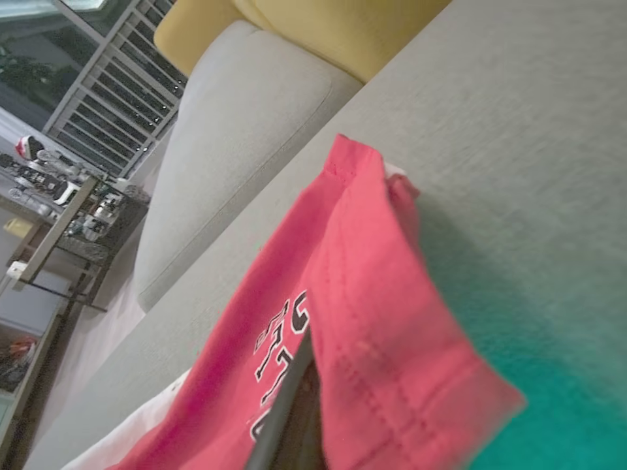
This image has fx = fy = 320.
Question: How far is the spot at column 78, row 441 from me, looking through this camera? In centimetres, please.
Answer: 33.2 centimetres

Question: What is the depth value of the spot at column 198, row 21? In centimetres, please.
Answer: 201.7 centimetres

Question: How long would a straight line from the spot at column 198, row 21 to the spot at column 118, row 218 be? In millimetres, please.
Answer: 1450 millimetres

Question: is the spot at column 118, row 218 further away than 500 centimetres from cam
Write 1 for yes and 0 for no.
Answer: 0

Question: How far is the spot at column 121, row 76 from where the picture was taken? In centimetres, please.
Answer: 288.2 centimetres

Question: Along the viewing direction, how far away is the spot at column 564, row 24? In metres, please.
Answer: 0.156 metres

